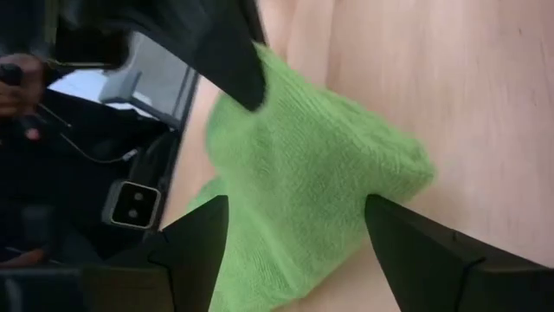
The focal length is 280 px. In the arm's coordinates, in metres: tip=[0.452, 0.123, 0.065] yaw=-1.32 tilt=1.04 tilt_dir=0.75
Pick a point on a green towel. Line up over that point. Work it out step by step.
Green towel: pixel (302, 181)
Spot straight below the gripper: (330, 217)
Offset right in the image ≈ -0.004 m
Offset up in the image ≈ 0.012 m
Image right, in the arm's axes = (cos(yaw), sin(yaw)) = (cos(-1.32), sin(-1.32)) = (0.248, -0.969)
Image up, in the arm's axes = (-sin(yaw), cos(yaw)) = (0.969, 0.248)
Move = offset right × image right + offset up × image up = -0.004 × (0.248, -0.969) + 0.012 × (0.969, 0.248) = (0.011, 0.007) m
Target = tip + move = (0.452, 0.123) + (0.011, 0.007) = (0.463, 0.130) m
Length of the move = √(0.011² + 0.007²) = 0.013 m
Lined up to begin with (within 0.02 m)? 0.013 < 0.02, so yes
